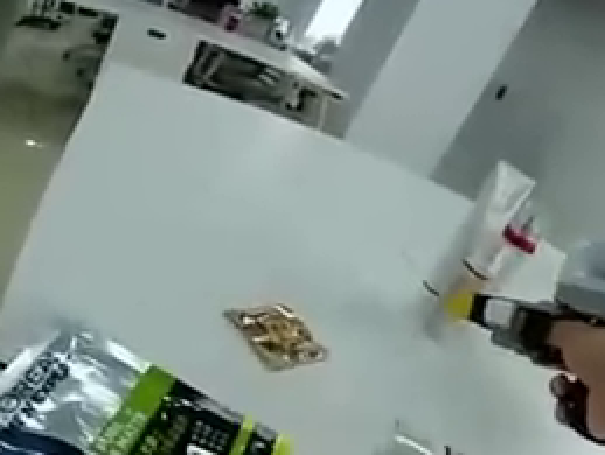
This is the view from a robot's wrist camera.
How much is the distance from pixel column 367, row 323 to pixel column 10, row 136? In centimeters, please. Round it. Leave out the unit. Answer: 236
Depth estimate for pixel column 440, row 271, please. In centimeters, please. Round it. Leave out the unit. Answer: 49
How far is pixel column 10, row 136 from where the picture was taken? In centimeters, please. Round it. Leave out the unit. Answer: 216
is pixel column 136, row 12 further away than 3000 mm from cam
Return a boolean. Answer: False
